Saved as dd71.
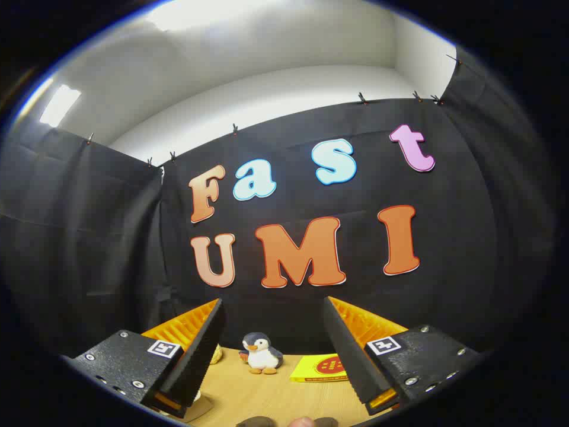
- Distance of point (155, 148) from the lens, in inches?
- It's roughly 59.3 inches from the lens.
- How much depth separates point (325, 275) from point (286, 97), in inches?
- 17.0 inches behind.
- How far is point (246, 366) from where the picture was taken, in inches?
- 20.9 inches or so.
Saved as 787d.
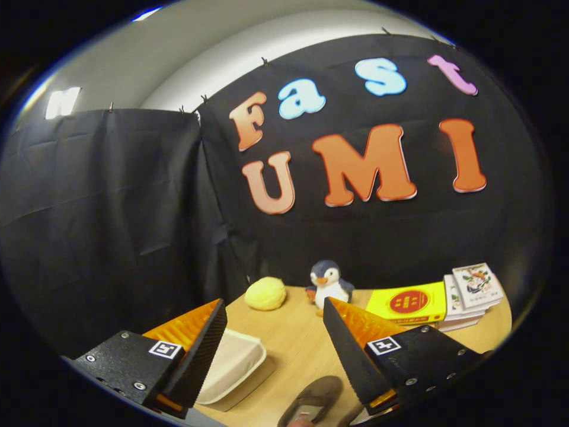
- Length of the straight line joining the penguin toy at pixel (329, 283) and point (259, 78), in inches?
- Somewhere around 46.6 inches.
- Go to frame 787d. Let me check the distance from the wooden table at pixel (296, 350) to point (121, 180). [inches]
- The distance is about 44.7 inches.
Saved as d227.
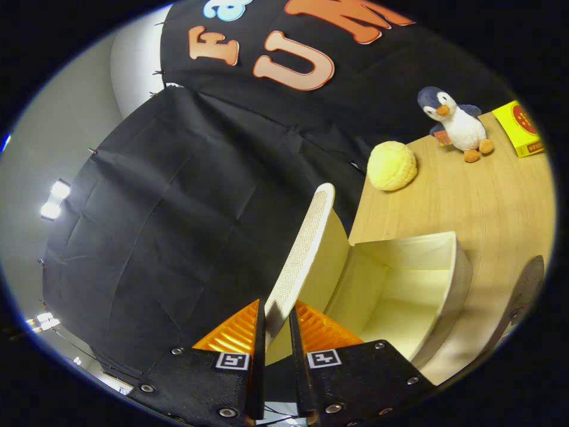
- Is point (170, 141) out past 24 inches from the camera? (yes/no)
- Yes.
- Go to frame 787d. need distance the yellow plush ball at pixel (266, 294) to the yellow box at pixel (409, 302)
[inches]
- Best guess: 19.6 inches.
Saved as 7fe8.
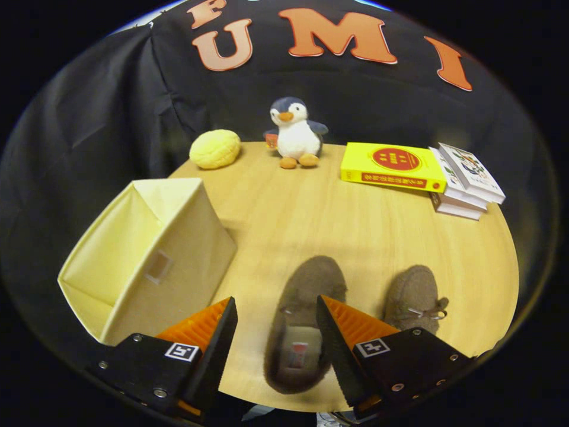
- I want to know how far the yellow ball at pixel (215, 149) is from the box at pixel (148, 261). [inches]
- 18.4 inches
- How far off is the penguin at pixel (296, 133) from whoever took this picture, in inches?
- Close to 18.8 inches.
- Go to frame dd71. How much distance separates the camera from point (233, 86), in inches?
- About 54.4 inches from the camera.
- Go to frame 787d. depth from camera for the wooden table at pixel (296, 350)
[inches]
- The depth is 16.4 inches.
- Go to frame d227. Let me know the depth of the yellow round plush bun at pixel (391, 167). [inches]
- 18.5 inches.
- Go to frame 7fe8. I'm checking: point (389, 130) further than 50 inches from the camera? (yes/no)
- No.
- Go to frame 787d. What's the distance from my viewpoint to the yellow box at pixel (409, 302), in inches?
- 16.9 inches, roughly.
